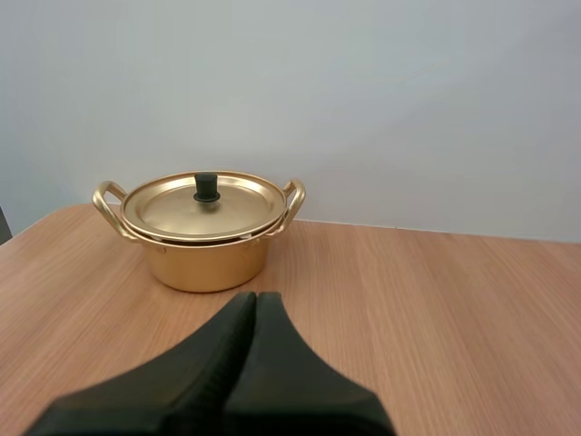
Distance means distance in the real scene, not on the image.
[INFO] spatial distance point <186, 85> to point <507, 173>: 42 cm
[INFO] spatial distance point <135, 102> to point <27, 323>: 28 cm
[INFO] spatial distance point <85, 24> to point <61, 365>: 37 cm
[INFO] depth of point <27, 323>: 30 cm
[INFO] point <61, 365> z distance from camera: 27 cm
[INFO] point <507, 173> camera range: 46 cm
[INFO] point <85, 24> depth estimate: 40 cm
